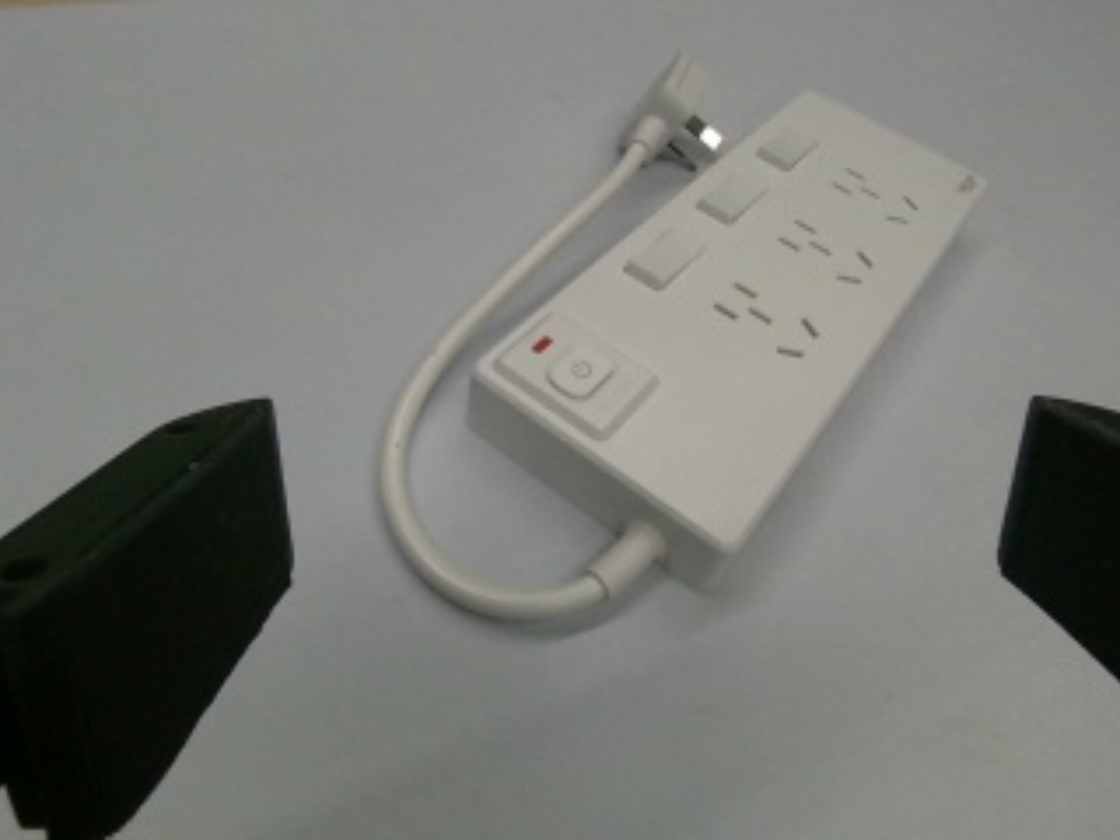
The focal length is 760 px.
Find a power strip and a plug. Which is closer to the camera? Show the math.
Power strip: pixel (663, 386), depth: about 21.3 cm
Plug: pixel (670, 131), depth: about 29.6 cm
Depths: 21.3 < 29.6
Closer: power strip
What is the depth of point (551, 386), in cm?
20.5
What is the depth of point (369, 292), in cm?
25.0
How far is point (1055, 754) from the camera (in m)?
0.193
